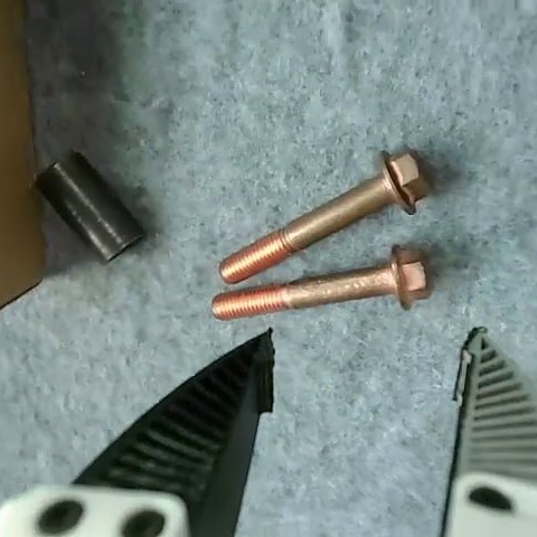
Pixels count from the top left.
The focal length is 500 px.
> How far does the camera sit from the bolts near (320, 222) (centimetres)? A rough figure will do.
16cm.
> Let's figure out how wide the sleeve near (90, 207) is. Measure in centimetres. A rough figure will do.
2cm.
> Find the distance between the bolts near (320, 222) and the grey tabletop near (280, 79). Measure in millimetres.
45mm.
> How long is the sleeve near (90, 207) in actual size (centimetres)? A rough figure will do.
3cm.
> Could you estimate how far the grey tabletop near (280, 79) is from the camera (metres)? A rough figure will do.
0.15m.
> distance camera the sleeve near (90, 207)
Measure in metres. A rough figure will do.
0.16m.
